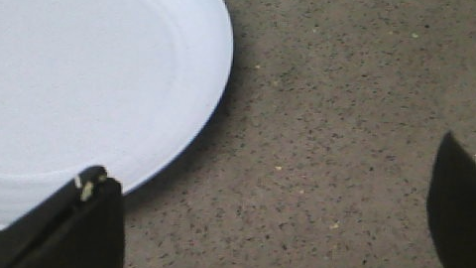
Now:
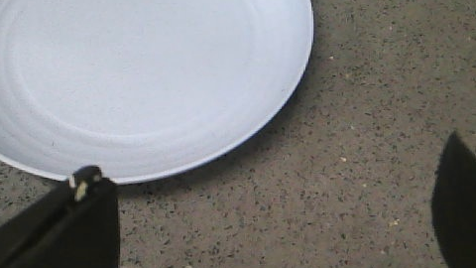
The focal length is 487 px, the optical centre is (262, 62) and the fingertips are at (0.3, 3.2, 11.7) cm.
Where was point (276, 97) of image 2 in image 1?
[201, 114]
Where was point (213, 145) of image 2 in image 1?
[139, 171]
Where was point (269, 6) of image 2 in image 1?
[188, 22]
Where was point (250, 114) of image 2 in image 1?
[176, 134]
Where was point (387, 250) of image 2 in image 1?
[330, 255]
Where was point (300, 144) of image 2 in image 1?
[233, 158]
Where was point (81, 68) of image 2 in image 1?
out of view
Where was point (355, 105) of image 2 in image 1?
[286, 112]
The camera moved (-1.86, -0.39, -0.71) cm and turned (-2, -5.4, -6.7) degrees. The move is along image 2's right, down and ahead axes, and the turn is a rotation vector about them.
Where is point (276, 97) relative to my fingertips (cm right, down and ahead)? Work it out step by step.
Match in image 1: (201, 114)
Lens distortion: small
Without the rotation = (201, 114) rotated by (2, 5.4, 6.7) degrees = (243, 92)
Parallax in x = 243 - 276 = -33 px
Pixels from centre = 243 - 262 = -19 px
Depth = (focal length × move right - pixels from centre × move ahead) / parallax = (487 × (-1.86) - (-19) × (-0.71)) / (-33) = (-905.82 - 13.49) / (-33) = -919.31 / (-33) = 27.9 cm
Right of the camera = (x - centre x) × depth / focal length = (276 - 262) × 27.9 / 487 = 0.8 cm
Down from the camera = (y - centre y) × depth / focal length = (97 - 62) × 27.9 / 487 = 2.0 cm
From the fingertips = (right, down, depth) - fingertips = (0.8, 2.0, 27.9) - (0.3, 3.2, 11.7) = (0.5, -1.2, 16.2) cm
Between the fingers? no
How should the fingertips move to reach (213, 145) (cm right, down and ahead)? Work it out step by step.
Match in image 1: (139, 171)
Lens distortion: small
Without the rotation = (139, 171) rotated by (2, 5.4, 6.7) degrees = (177, 139)
Parallax in x = 177 - 213 = -36 px
Pixels from centre = 177 - 262 = -85 px
Depth = (focal length × move right - pixels from centre × move ahead) / parallax = (487 × (-1.86) - (-85) × (-0.71)) / (-36) = (-905.82 - 60.35) / (-36) = -966.17 / (-36) = 26.8 cm
Right of the camera = (x - centre x) × depth / focal length = (213 - 262) × 26.8 / 487 = -2.7 cm
Down from the camera = (y - centre y) × depth / focal length = (145 - 62) × 26.8 / 487 = 4.6 cm
From the fingertips = (right, down, depth) - fingertips = (-2.7, 4.6, 26.8) - (0.3, 3.2, 11.7) = (-3.0, 1.4, 15.1) cm
Between the fingers? no
